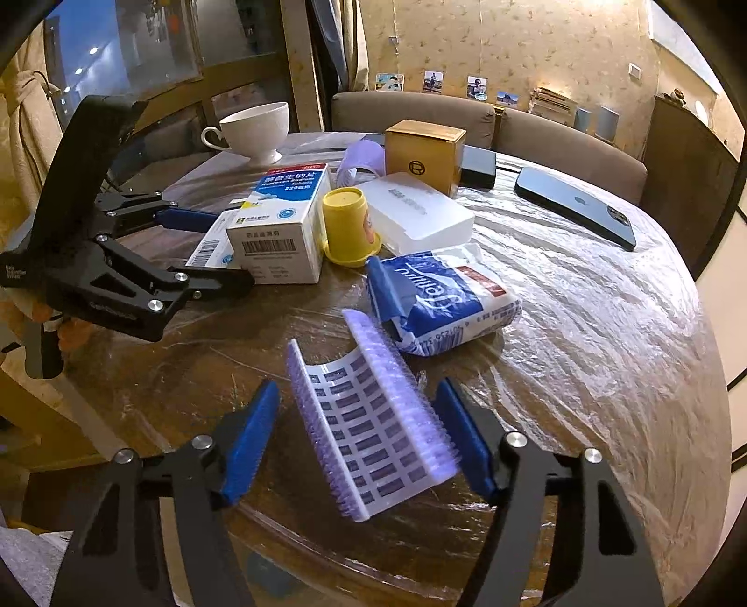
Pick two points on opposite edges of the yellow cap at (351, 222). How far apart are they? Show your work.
Physical span ≈ 4.9 cm
Endpoints: (350, 186), (353, 267)
Span in the image = √((353 − 350)² + (267 − 186)²) = 81 px
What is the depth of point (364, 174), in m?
0.203
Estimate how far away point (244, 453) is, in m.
0.074
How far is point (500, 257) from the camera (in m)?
0.176
